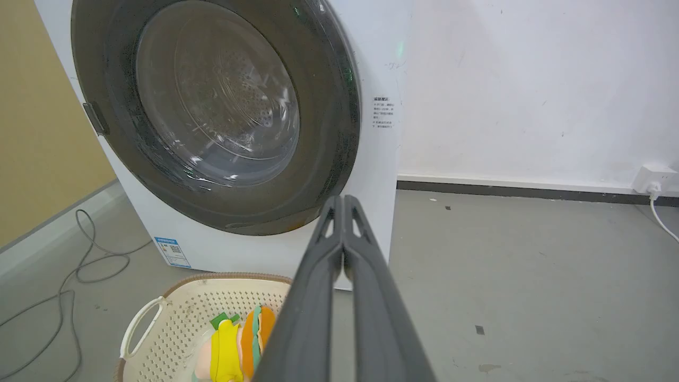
distance camera to the surface at <416, 258> ... 0.762 meters
range to the surface at <517, 155> ... 0.902 meters
the surface at <416, 258> to the surface at <541, 201> dist ... 0.579 meters
the surface at <405, 199> depth (from camera) ... 1.006 meters
the surface at <402, 67> z-depth ... 0.350 meters
range to the surface at <487, 164> ... 0.940 meters
camera depth of the surface at <541, 201> ... 0.947 meters
